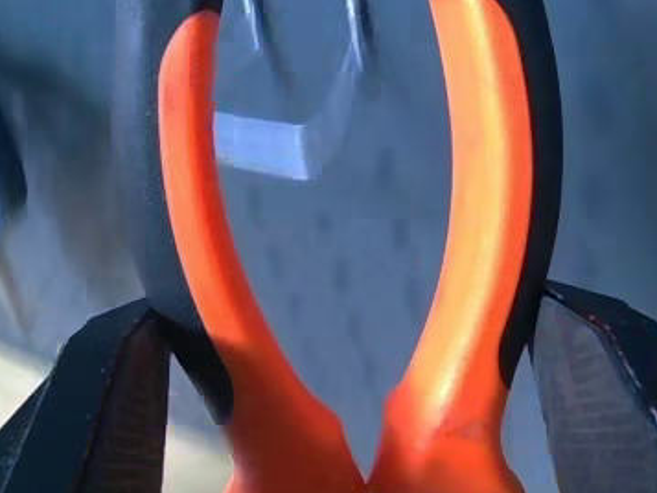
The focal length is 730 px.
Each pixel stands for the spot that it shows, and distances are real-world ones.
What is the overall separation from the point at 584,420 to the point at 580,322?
1.1cm

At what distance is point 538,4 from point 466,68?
12 millimetres

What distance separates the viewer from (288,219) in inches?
8.64

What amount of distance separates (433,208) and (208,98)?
0.351ft

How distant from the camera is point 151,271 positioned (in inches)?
3.39

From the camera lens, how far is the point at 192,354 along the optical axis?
0.09 metres

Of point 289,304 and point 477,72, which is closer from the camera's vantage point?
point 477,72

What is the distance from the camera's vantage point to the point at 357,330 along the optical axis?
24.6cm

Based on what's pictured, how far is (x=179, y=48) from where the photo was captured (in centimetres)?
8.5

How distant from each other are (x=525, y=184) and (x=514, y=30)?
1.8 cm

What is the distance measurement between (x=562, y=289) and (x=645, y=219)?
0.08 meters

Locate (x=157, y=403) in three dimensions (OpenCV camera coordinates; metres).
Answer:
(-0.022, 0.020, 0.091)

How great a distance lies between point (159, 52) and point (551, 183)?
1.95 inches

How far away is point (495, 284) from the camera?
0.09 metres

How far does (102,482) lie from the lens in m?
0.07

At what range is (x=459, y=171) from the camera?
0.09 m

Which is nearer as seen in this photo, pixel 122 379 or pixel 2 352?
pixel 122 379

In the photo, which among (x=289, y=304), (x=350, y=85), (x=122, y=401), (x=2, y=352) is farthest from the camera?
(x=2, y=352)

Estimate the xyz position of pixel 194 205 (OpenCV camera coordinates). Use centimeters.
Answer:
(-1.6, -0.5, 8.5)

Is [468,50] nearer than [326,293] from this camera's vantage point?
Yes

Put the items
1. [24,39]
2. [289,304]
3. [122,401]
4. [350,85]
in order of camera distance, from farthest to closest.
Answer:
[289,304] > [24,39] > [350,85] > [122,401]

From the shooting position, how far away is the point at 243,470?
0.298 feet

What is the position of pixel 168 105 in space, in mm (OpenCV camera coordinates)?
(-19, -17, 84)
